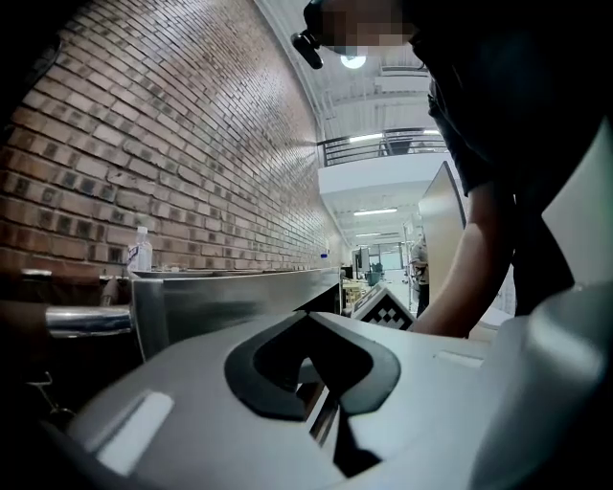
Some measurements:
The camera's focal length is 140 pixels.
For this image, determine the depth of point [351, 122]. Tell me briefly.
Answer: About 11.8 ft from the camera.
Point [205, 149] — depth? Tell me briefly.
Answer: Close to 1.8 ft.
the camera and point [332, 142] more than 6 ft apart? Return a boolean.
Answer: true
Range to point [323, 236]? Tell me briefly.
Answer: It's roughly 9.0 ft from the lens.
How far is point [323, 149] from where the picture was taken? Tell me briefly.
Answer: 9.9 ft from the camera.
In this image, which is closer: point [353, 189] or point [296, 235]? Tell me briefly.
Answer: The closer one is point [296, 235].
